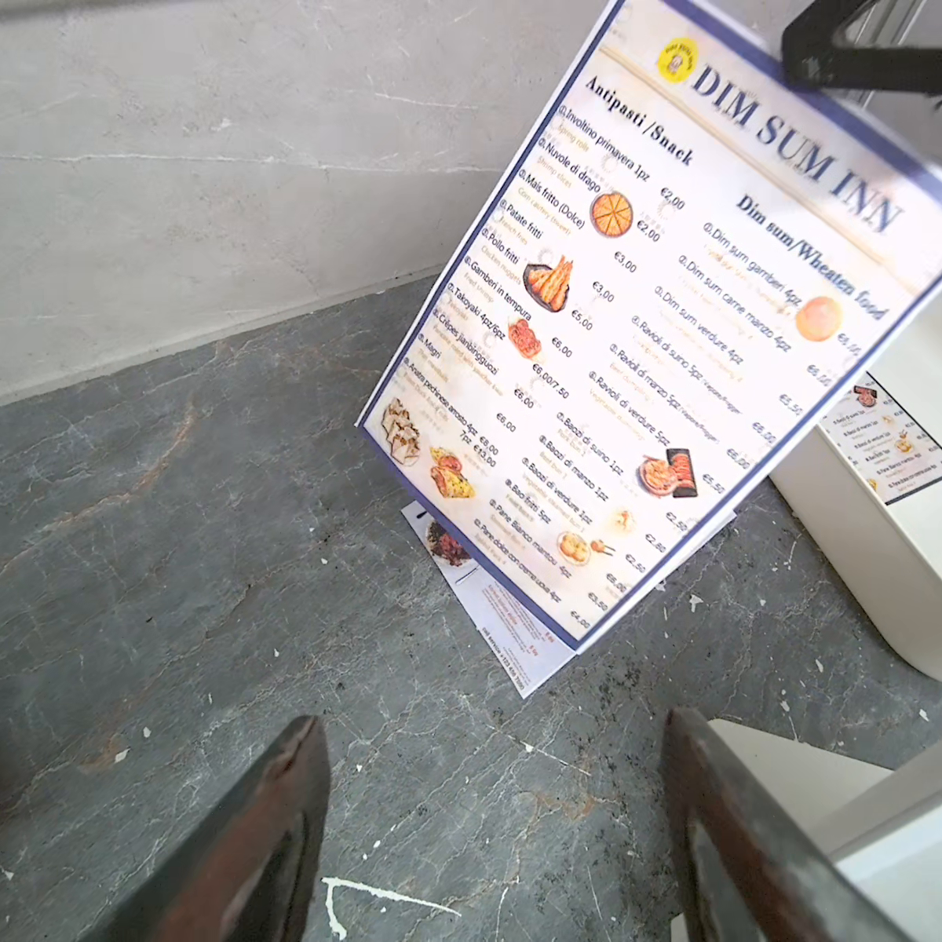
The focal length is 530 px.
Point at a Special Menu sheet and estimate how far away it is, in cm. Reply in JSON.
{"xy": [711, 237], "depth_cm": 20.9}
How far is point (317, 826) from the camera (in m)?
0.088
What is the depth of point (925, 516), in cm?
39.1
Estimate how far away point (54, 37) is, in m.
0.296
